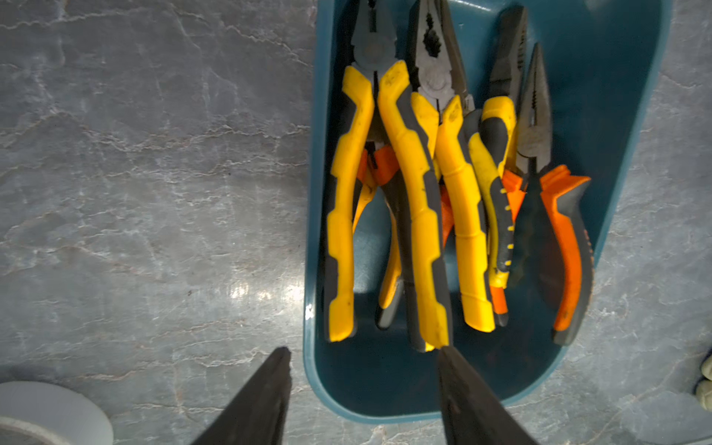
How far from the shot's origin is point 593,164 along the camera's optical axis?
0.14 m

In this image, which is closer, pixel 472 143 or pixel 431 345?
pixel 431 345

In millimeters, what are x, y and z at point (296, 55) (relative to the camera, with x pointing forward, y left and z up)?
(150, 37, 92)

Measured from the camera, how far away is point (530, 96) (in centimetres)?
15.7

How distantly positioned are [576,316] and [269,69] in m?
0.22

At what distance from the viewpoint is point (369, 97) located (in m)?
0.12

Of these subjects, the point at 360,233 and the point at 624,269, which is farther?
the point at 624,269

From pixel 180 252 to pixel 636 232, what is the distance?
0.39 metres

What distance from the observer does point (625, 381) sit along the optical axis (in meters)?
0.29

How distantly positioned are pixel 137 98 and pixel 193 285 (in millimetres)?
110

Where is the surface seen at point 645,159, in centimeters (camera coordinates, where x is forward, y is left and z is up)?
(21.7, -24.9, 4.9)

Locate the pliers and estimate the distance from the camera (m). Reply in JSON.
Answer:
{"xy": [415, 207], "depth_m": 0.120}

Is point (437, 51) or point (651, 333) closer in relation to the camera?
point (437, 51)

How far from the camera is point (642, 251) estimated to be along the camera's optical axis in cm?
24.2

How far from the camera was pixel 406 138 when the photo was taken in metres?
0.12

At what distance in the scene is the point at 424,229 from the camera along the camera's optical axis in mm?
119

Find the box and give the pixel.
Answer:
(385, 379)

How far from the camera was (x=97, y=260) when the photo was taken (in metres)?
0.15

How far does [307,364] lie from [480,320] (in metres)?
0.09
